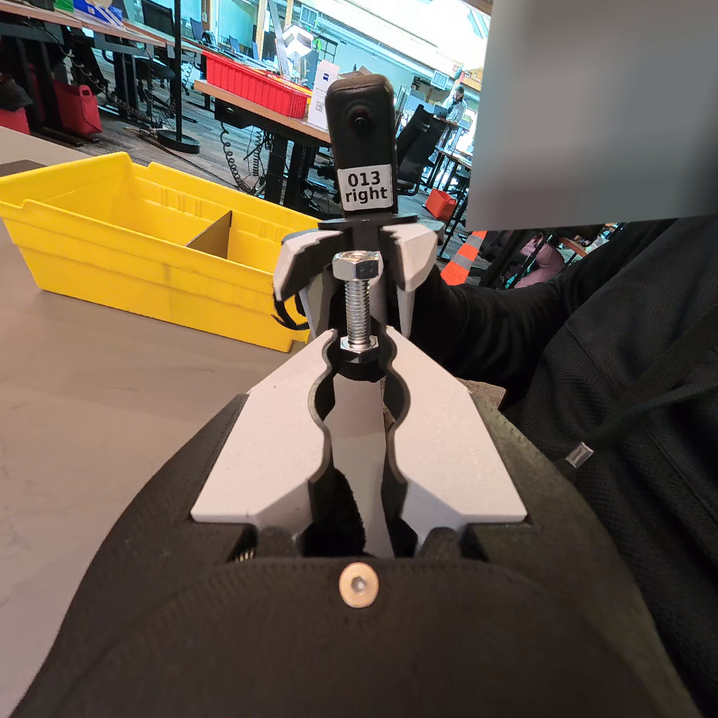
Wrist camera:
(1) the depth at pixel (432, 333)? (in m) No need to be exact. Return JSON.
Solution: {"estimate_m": 0.31}
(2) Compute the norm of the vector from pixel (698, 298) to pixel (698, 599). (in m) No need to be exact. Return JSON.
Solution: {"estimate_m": 0.17}
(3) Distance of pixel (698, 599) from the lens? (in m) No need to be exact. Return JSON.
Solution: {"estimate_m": 0.14}
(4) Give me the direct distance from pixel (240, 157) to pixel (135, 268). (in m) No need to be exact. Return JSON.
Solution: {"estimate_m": 4.16}
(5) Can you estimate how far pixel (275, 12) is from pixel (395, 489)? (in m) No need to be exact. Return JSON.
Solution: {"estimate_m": 3.54}
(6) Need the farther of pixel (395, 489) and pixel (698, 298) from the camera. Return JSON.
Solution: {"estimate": "pixel (698, 298)"}
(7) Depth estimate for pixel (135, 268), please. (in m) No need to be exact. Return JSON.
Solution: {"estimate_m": 0.31}
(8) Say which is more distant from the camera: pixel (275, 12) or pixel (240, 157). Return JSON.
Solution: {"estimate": "pixel (240, 157)"}
